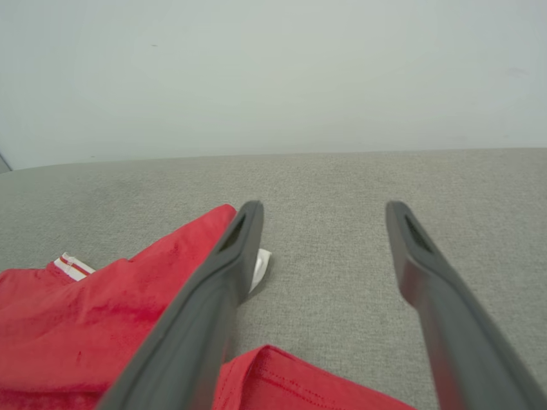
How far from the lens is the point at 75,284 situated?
0.28 metres

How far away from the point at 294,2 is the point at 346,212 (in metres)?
0.38

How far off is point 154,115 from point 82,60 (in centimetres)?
16.7

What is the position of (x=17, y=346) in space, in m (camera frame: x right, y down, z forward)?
(-0.187, 0.104, 0.255)

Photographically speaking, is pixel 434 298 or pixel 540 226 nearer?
pixel 434 298

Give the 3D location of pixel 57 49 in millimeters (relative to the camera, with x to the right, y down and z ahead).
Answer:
(-426, -309, 662)

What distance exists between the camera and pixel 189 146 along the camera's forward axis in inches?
28.30

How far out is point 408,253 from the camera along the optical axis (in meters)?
0.08

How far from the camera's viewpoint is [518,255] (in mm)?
249

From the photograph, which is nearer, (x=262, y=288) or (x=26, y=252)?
(x=262, y=288)

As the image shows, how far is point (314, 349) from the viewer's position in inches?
8.98

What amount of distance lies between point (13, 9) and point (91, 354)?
2.353ft

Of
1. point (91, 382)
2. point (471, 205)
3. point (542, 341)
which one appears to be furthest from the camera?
point (471, 205)

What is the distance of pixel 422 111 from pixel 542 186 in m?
0.28

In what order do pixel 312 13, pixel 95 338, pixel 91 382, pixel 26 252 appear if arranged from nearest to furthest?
pixel 91 382 < pixel 95 338 < pixel 26 252 < pixel 312 13

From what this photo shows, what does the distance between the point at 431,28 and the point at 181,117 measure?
1.650 ft

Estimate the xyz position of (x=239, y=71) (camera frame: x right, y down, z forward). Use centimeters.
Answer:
(-6.1, -24.9, 59.1)

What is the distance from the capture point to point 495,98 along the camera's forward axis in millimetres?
501

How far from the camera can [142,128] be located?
2.370ft

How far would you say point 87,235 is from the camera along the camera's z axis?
1.289 ft

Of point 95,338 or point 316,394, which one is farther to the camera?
point 95,338

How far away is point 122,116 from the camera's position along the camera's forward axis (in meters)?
0.72

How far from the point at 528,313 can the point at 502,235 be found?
8.4 centimetres
